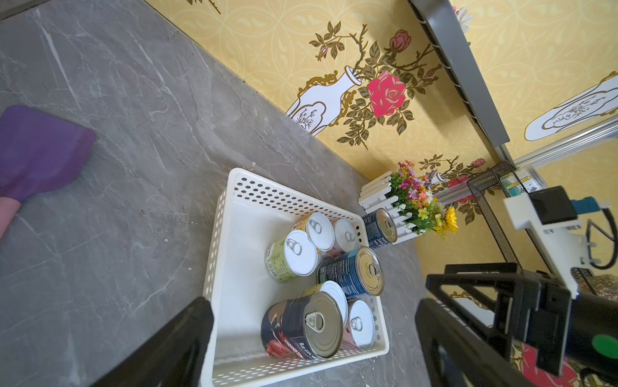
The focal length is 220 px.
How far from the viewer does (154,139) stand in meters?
0.352

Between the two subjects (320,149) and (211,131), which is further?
(320,149)

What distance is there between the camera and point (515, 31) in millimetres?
490

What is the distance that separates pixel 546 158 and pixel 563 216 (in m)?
0.783

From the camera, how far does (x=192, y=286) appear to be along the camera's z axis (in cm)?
30.2

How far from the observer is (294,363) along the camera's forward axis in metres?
0.303

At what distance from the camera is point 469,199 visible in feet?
2.840

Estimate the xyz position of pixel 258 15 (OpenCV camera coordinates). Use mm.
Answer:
(-117, -363, 485)

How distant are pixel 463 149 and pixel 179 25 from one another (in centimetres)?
90.9

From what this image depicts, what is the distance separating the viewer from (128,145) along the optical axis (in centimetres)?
32.2

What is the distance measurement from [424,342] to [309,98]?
2.051 ft

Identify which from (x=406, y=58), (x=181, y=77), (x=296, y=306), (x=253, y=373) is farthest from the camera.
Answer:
(x=406, y=58)

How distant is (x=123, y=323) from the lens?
0.804 feet

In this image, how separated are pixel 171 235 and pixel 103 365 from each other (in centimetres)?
14.0

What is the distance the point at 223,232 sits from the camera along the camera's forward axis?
28.3 cm

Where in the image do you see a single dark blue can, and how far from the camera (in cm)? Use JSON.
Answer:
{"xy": [379, 228], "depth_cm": 52.0}

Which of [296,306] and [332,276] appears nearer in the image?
[296,306]

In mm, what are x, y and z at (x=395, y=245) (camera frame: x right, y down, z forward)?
(302, 194, 770)

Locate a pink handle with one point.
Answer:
[5, 213]
